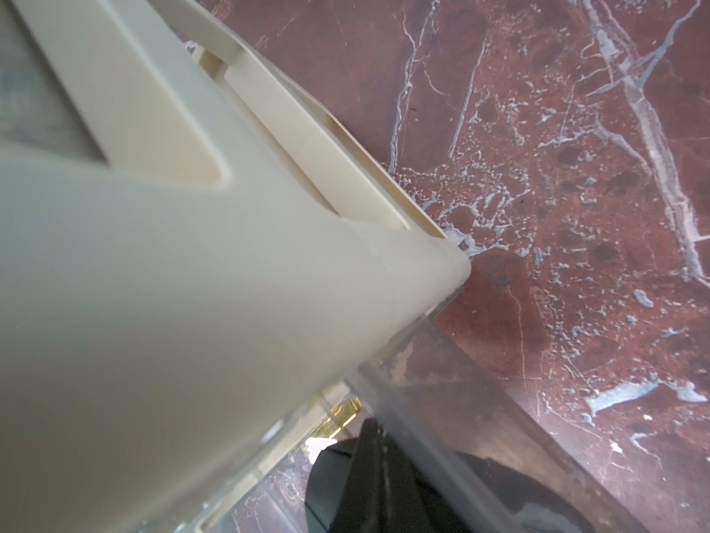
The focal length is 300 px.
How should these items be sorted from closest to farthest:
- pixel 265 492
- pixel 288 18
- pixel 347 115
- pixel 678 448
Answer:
pixel 678 448
pixel 347 115
pixel 288 18
pixel 265 492

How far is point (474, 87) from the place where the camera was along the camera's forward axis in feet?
0.59

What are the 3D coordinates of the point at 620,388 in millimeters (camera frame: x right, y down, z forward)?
(142, 61, 151)

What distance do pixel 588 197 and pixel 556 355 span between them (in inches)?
3.30

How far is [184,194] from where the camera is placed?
54 millimetres

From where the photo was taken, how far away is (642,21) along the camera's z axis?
0.462ft

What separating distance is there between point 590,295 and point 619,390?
49mm

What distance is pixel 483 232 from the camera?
18.0cm

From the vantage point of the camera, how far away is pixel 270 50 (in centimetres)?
25.3

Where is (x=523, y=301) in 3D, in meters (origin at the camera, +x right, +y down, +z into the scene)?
(0.101, 0.019, 0.171)

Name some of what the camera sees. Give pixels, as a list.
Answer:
- clear drawer wall (442, 415)

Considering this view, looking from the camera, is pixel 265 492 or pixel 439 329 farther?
pixel 265 492

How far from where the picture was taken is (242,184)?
0.206 ft

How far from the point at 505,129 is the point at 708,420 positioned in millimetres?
173

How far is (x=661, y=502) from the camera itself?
14.5 cm

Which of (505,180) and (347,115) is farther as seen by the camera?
(347,115)

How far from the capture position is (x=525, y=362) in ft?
0.56

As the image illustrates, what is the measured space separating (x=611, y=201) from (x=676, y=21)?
85 mm
